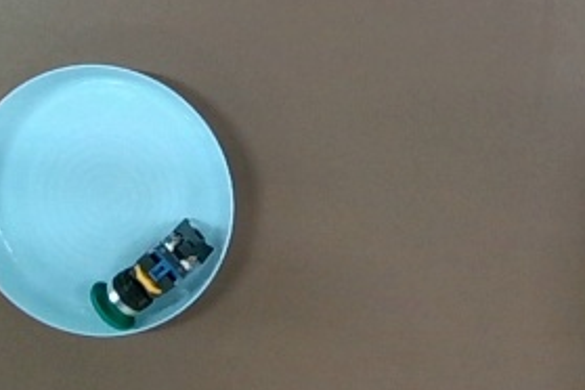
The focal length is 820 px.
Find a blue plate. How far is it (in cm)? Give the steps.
Location: (95, 158)
Edges: (98, 66), (98, 334)
Span in the image = 334 − 66 = 268 px
True span ≈ 18.3 cm
Depth = focal length × true span / span in the image = 820 × 18.3 / 268 = 56.0 cm
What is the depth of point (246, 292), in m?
0.57
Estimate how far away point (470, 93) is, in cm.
54.7
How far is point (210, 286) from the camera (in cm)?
56.7
